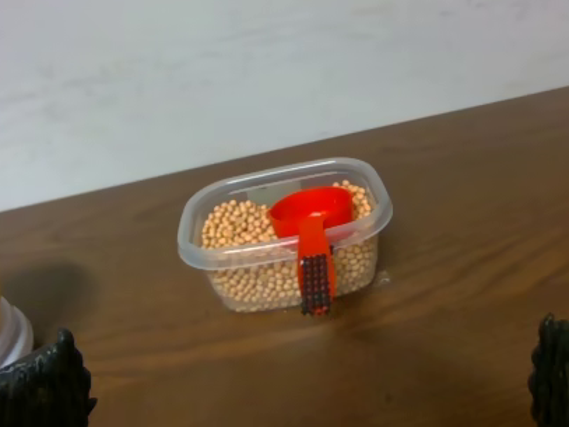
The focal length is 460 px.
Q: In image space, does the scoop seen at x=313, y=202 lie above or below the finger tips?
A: above
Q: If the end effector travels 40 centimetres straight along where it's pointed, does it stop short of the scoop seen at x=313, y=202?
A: no
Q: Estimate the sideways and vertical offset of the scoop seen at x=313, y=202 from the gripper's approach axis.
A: right by 1.0 centimetres, then down by 7.4 centimetres
